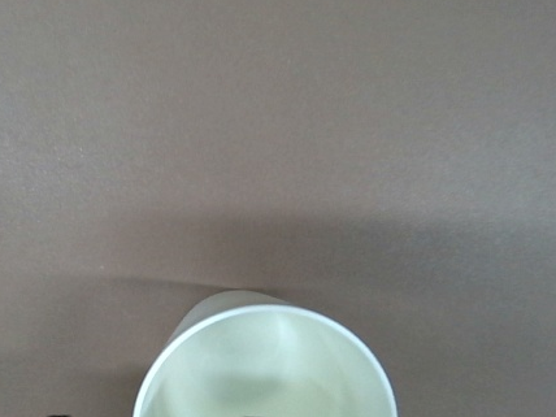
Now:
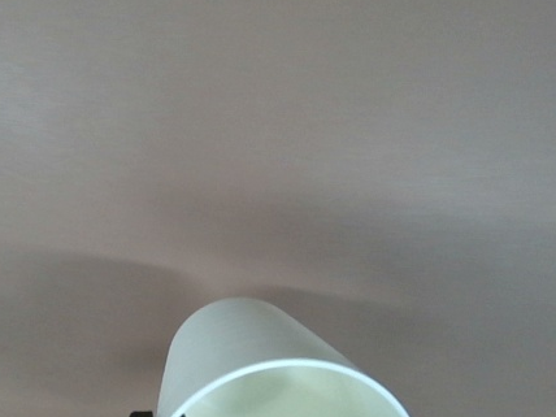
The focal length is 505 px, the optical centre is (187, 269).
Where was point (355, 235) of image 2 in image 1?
[555, 239]
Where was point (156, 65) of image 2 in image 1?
[319, 72]
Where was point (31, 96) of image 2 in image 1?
[182, 121]
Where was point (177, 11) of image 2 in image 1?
[338, 9]
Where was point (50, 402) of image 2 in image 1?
out of view
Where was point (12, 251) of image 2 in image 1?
[168, 297]
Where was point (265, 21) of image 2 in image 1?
[437, 9]
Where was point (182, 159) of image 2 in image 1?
[354, 173]
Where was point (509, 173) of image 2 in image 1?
out of view
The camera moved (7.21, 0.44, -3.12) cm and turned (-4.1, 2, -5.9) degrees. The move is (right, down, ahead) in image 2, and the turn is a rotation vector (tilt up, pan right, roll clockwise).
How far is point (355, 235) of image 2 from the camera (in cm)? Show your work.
Same point in image 1: (555, 239)
Lens distortion: small
With the camera's turn undone = (555, 239) rotated by (4.1, -2, 5.9) degrees = (533, 240)
Disparity in x = 533 − 355 = 178 px
Pixels from centre = 533 − 187 = 346 px
Depth = (focal length × move right − pixels from centre × move ahead) ÷ disparity = (505 × 7.21 − 346 × (-3.12)) ÷ 178 = (3641.05 − (-1079.52)) ÷ 178 = 4720.57 ÷ 178 = 26.5 cm
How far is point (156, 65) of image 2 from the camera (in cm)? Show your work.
Same point in image 1: (319, 72)
Lens distortion: small
With the camera's turn undone = (319, 72) rotated by (4.1, -2, 5.9) degrees = (326, 45)
Disparity in x = 326 − 156 = 170 px
Pixels from centre = 326 − 187 = 139 px
Depth = (focal length × move right − pixels from centre × move ahead) ÷ disparity = (505 × 7.21 − 139 × (-3.12)) ÷ 170 = (3641.05 − (-433.68)) ÷ 170 = 4074.73 ÷ 170 = 24.0 cm
